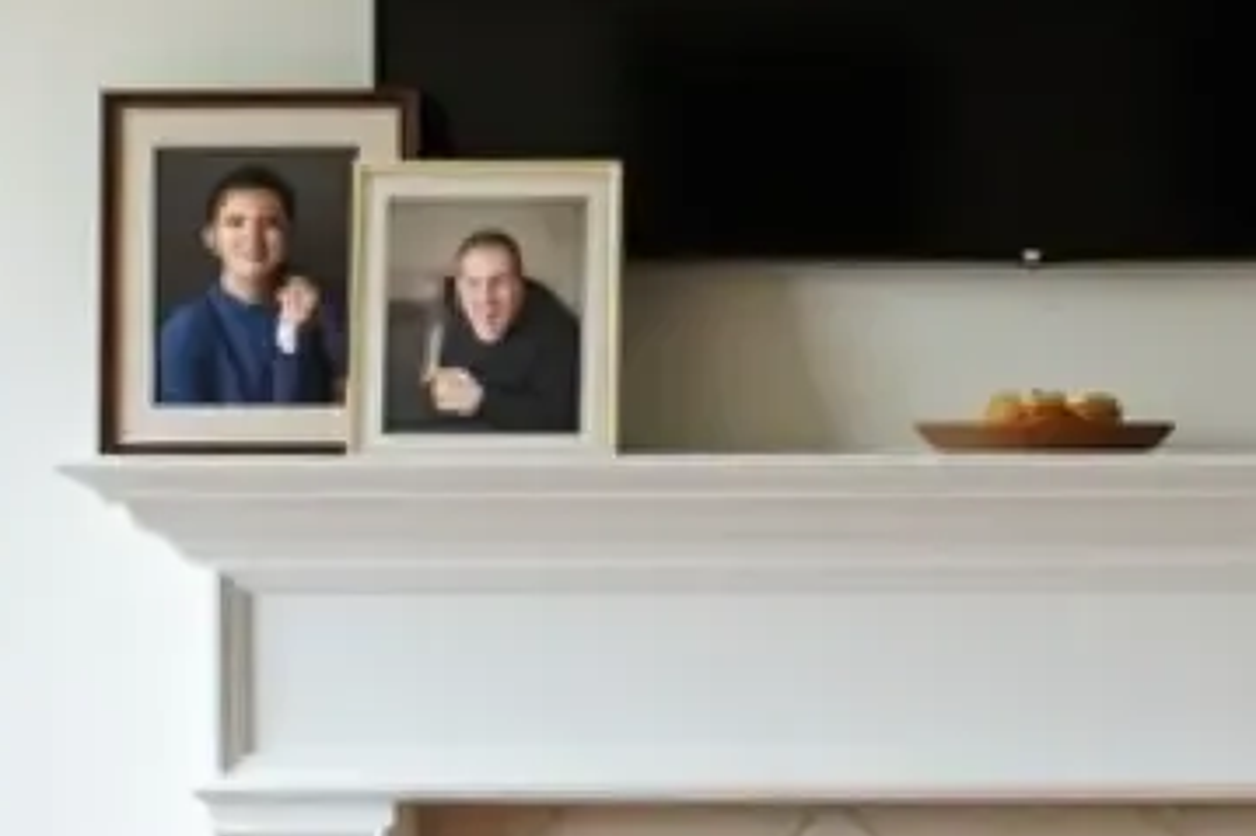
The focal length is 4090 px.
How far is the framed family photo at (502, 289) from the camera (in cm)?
391.4
